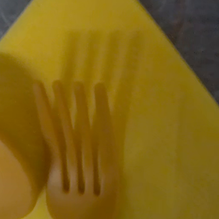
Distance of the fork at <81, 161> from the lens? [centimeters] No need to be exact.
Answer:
It's 8 centimeters away.
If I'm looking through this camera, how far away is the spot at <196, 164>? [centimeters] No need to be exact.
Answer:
It's roughly 8 centimeters from the lens.
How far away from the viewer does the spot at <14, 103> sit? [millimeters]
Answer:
About 79 millimeters from the camera.
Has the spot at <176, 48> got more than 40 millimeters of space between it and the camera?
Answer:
yes
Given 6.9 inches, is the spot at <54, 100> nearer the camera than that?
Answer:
yes
